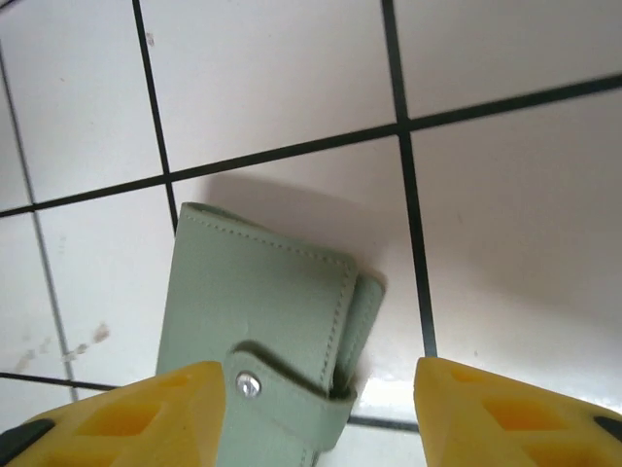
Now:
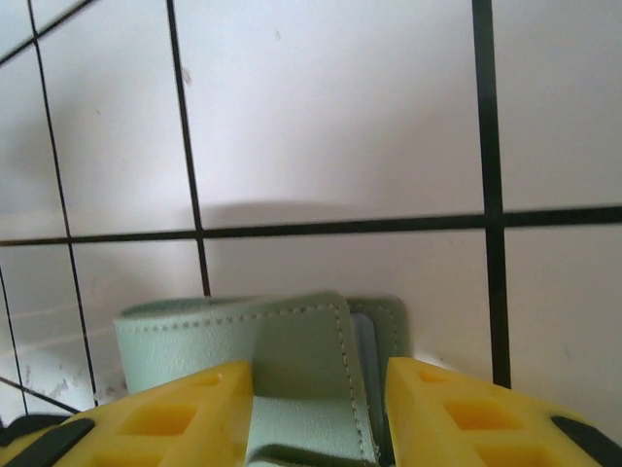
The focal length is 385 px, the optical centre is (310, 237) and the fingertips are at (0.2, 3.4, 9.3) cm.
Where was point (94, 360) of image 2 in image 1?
[64, 321]
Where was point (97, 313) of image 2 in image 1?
[65, 270]
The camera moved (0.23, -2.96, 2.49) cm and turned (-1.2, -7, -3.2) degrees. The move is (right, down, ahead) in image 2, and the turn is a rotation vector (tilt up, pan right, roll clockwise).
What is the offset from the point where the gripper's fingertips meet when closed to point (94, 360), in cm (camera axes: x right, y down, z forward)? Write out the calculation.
In image 1: (64, 321)
Lens distortion: small
Corrected for the turn = (64, 321) rotated by (1.2, 7, 3.2) degrees = (123, 296)
Parallax in y = 296 - 360 = -64 px
Pixels from centre = 296 - 237 = 59 px
Depth = (focal length * move down - pixels from centre * move ahead) / parallax = (385 * (-2.96) - 59 * 2.49) / (-64) = (-1139.6 - 146.91) / (-64) = -1286.51 / (-64) = 20.1 cm
Right of the camera: about -11.4 cm
Down from the camera: about 6.5 cm
From the fingertips = (right, down, depth) - fingertips = (-11.4, 6.5, 20.1) - (0.2, 3.4, 9.3) = (-11.6, 3.1, 10.8) cm
Between the fingers? no
